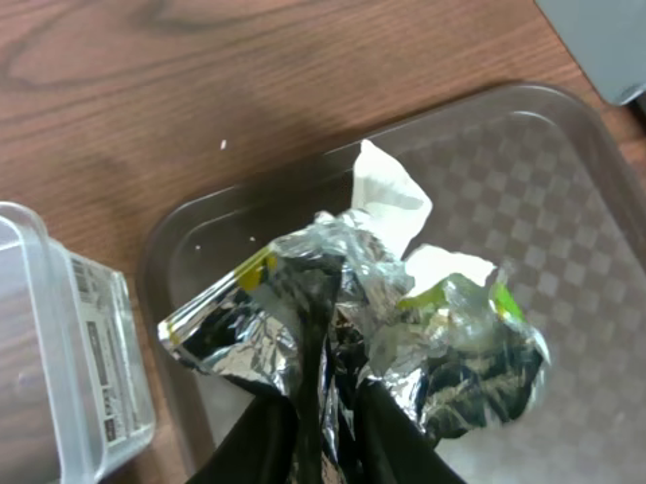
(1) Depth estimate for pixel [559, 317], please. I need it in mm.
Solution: 256 millimeters
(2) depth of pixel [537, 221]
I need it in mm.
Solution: 269 millimeters
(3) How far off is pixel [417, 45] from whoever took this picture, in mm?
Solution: 303 millimeters
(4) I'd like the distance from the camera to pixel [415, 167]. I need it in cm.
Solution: 27.9 centimeters
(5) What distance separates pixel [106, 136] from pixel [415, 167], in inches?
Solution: 8.1 inches
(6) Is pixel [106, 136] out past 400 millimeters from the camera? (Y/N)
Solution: N
